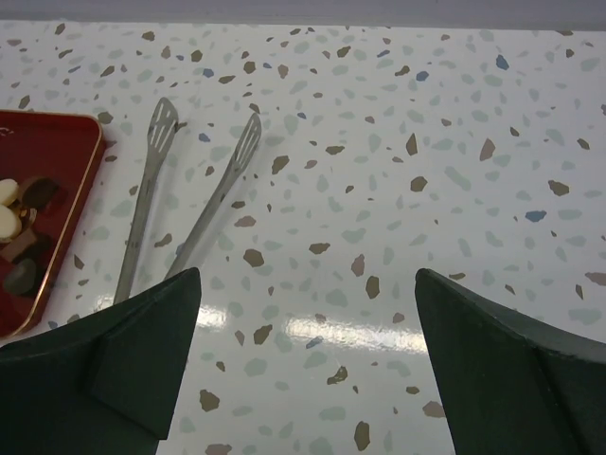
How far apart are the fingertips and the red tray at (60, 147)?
40.5 centimetres
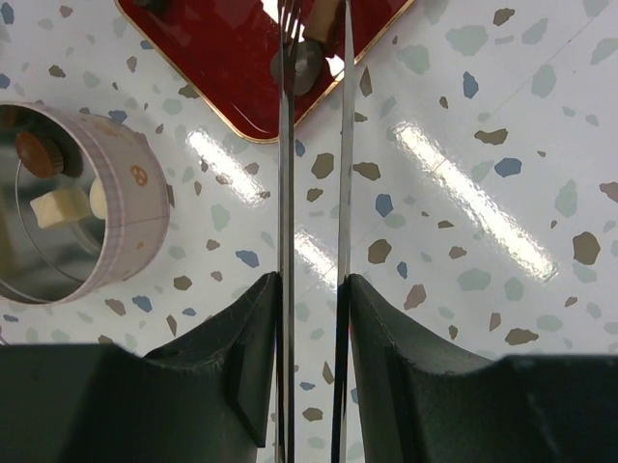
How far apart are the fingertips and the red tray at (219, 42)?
20.1 centimetres
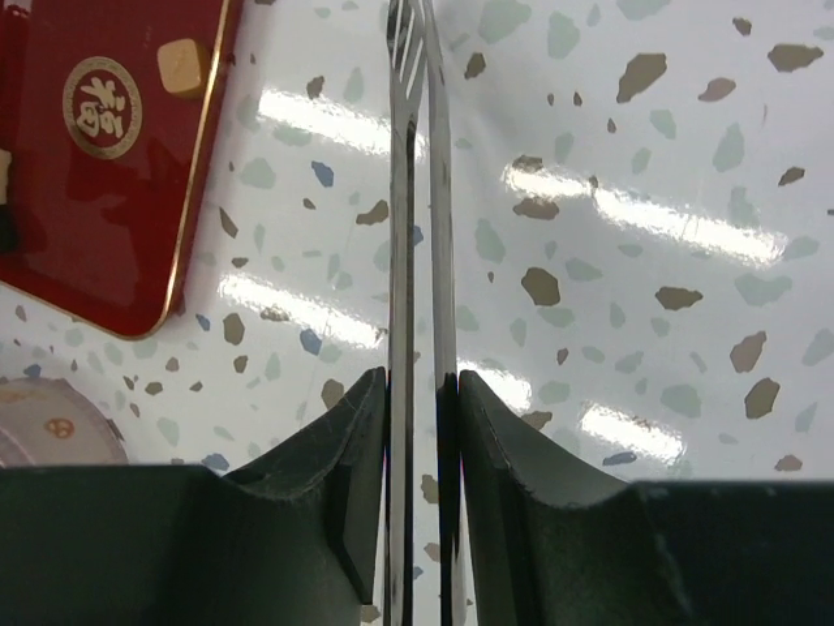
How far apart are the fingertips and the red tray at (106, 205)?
25.9 centimetres
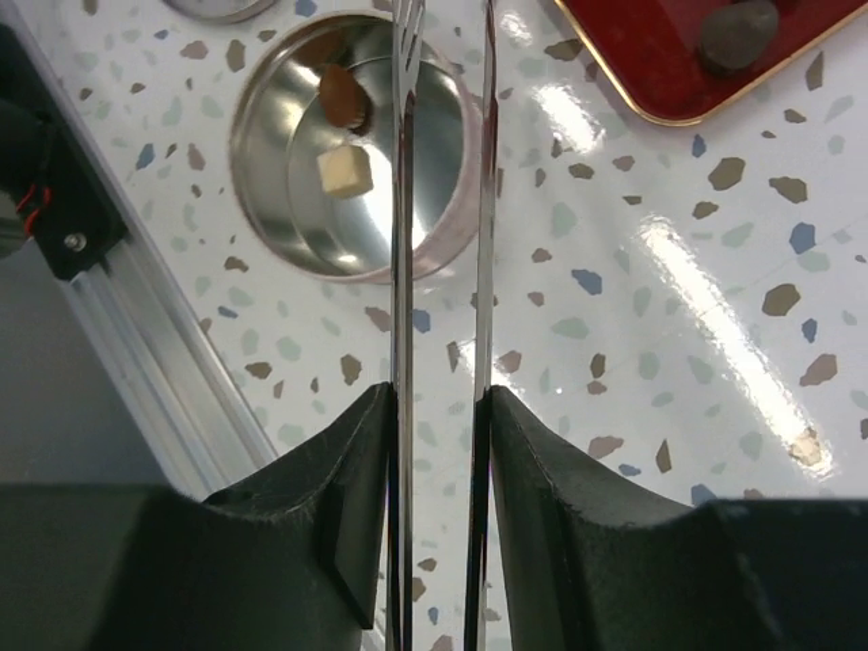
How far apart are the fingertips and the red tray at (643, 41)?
24.2 centimetres
